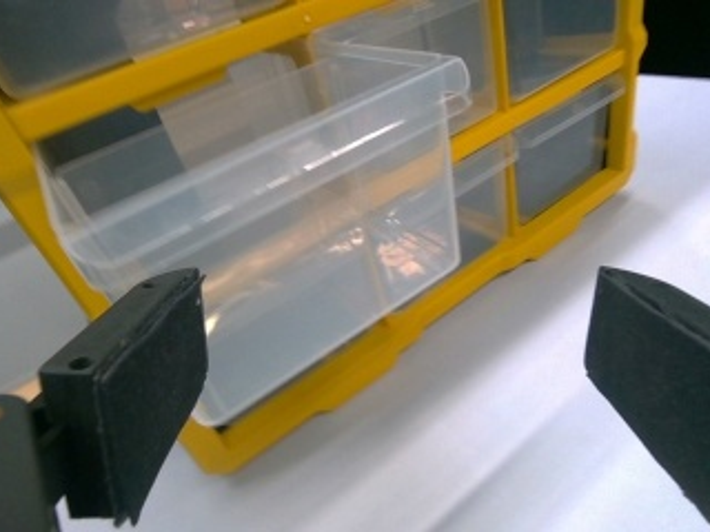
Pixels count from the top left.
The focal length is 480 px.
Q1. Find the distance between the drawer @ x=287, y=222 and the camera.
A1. It's 14.5 centimeters away.

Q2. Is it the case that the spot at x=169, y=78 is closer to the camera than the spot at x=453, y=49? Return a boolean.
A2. true

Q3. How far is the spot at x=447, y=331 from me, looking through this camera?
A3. The camera is 33.0 centimeters from the spot at x=447, y=331.

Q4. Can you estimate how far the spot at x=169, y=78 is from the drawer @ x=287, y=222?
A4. Straight line: 8.7 centimeters.

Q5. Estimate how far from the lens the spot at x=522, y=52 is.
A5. Maybe 29.4 centimeters.

